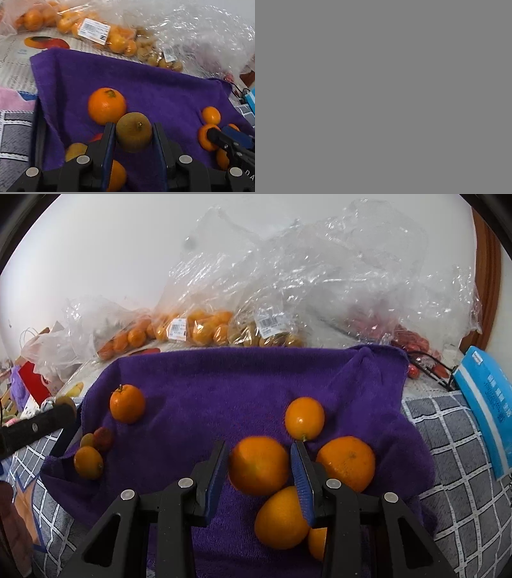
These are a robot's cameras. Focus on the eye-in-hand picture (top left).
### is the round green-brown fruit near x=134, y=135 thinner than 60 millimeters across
Yes.

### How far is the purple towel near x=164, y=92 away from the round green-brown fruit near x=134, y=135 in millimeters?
184

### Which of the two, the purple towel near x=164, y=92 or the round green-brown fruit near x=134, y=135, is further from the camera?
purple towel

